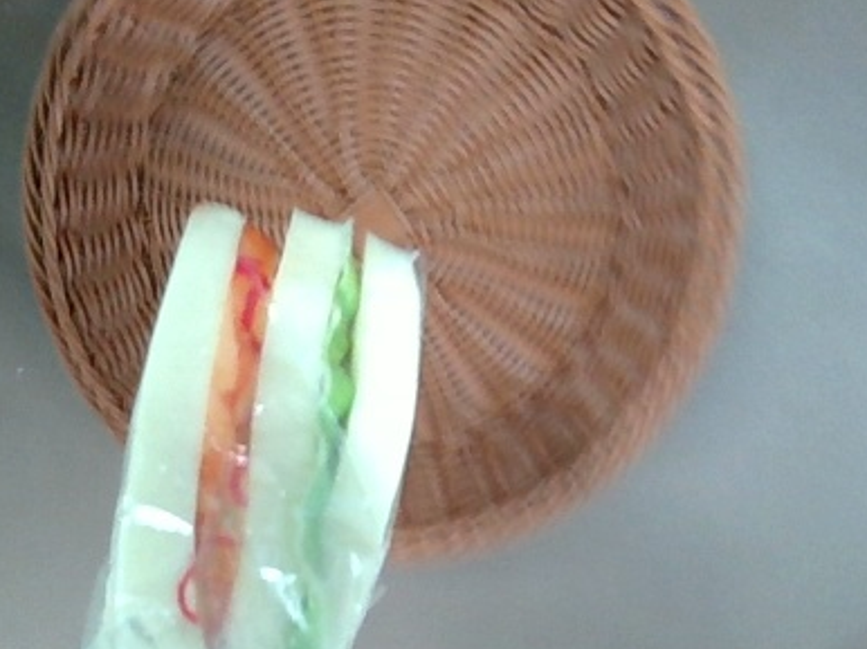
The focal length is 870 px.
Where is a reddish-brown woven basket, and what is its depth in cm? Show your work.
Location: (461, 64)
Endpoints: (28, 218), (737, 218)
Size in the image = 737 - 28 = 709 px
True size: about 29.0 cm
Depth = focal length * true size / size in the image = 870 * 29.0 / 709 = 35.6 cm
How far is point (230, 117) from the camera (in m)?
0.388
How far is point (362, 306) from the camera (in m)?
0.186
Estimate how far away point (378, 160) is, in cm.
38.4
